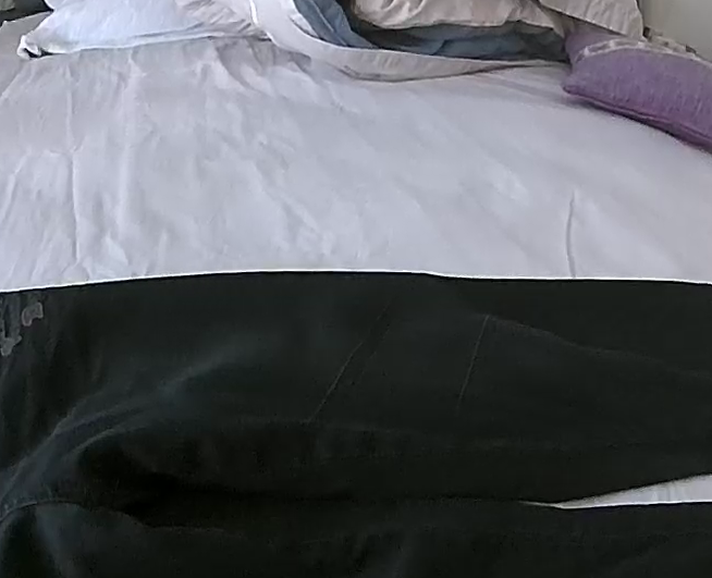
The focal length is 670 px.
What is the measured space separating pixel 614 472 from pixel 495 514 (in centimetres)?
8.0

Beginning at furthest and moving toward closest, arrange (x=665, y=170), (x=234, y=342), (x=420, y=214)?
1. (x=665, y=170)
2. (x=420, y=214)
3. (x=234, y=342)

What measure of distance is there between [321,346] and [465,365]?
0.081m

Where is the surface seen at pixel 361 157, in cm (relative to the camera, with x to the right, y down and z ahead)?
(0.6, -12.9, 64.1)

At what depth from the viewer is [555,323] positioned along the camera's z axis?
16.79 inches

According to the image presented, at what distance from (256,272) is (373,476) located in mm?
191

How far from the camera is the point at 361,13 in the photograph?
0.907 metres

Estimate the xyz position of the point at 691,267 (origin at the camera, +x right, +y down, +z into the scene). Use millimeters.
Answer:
(293, -35, 540)

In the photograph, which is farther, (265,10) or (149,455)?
(265,10)

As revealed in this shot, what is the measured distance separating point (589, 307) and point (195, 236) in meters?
0.285

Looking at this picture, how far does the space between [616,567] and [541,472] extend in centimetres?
6.2

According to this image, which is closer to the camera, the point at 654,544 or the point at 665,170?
the point at 654,544

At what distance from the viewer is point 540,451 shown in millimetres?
317

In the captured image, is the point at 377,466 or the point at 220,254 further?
the point at 220,254

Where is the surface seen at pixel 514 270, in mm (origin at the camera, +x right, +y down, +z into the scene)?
(115, -17, 486)

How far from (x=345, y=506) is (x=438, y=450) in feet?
0.179

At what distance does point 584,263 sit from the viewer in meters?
0.513

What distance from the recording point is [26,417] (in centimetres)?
31.4

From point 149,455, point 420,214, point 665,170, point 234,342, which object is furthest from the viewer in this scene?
point 665,170

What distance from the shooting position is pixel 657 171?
2.379 feet

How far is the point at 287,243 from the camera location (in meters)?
0.488

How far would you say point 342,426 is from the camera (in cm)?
30.9

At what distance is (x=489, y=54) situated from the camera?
1.018 m
